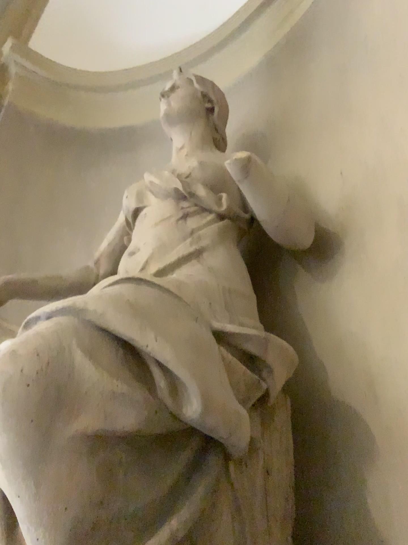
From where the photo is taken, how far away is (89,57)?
4250mm

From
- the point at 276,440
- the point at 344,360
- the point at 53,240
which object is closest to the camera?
the point at 276,440

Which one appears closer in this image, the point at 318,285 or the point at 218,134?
the point at 318,285

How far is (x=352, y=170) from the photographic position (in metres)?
2.08

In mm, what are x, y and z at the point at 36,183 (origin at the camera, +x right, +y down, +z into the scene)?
(-1292, -673, 3496)

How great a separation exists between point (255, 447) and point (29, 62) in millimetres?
3704

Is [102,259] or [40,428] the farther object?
[102,259]

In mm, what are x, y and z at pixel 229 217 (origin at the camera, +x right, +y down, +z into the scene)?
(114, -249, 2107)

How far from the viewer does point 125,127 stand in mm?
3896

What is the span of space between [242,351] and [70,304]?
55cm

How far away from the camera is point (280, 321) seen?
7.25 feet

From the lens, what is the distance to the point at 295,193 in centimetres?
201

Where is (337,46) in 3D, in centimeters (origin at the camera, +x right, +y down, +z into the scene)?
(72, -121, 247)

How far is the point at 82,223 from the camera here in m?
3.39

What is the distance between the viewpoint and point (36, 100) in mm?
3836

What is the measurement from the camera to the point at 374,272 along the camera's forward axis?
1.81m

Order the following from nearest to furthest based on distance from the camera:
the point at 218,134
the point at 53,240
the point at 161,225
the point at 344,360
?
the point at 344,360 → the point at 161,225 → the point at 218,134 → the point at 53,240

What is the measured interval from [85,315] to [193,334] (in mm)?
320

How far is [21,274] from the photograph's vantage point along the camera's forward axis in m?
3.04

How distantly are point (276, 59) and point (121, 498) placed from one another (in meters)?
2.89

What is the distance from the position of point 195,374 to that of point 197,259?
69 centimetres

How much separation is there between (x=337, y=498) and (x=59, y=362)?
1.18 m

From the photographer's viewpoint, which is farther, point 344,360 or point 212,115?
point 212,115
